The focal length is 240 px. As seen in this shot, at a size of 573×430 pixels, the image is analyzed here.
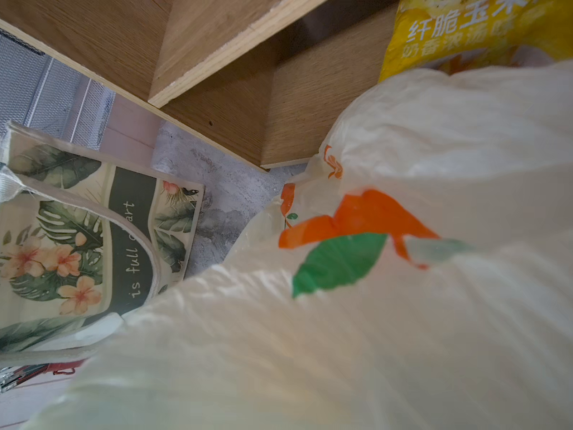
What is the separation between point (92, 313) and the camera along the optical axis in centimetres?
26.9

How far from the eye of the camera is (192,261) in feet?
1.33

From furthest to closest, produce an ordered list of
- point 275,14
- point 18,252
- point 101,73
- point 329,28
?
point 329,28 → point 18,252 → point 101,73 → point 275,14

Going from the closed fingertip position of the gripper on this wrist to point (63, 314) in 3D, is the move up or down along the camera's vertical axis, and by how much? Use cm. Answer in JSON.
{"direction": "down", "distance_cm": 5.3}

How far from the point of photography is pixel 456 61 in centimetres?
18.6

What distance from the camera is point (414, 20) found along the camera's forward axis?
0.693 ft

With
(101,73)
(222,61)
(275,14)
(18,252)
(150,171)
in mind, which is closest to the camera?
(275,14)

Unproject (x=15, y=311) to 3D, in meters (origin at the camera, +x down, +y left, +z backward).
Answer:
(0.088, 0.264, -0.211)

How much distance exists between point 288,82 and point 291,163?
11.1cm

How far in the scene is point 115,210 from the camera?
325 millimetres

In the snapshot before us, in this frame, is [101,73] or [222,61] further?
[101,73]

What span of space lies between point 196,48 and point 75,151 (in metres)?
0.25

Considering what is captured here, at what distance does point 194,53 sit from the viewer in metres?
0.16

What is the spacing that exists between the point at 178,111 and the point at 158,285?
225mm

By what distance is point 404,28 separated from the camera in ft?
0.71

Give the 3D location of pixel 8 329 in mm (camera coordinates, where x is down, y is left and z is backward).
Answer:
(105, 270, -210)

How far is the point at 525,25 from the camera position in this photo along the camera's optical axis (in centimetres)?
16.2

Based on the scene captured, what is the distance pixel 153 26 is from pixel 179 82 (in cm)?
8.7

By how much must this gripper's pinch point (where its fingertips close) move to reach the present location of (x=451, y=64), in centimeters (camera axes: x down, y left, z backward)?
(-15.4, -13.1, -9.3)

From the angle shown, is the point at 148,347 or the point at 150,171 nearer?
the point at 148,347

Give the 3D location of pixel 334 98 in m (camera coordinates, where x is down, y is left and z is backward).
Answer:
(-0.122, -0.052, -0.272)

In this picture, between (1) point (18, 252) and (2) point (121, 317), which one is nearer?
(1) point (18, 252)

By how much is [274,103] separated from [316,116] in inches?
3.19

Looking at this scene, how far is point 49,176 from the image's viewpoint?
0.850 ft

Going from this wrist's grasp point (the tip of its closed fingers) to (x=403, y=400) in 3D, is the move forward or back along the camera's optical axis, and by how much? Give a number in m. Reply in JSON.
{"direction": "back", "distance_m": 0.039}

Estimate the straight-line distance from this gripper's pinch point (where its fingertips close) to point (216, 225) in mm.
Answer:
314

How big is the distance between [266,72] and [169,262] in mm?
311
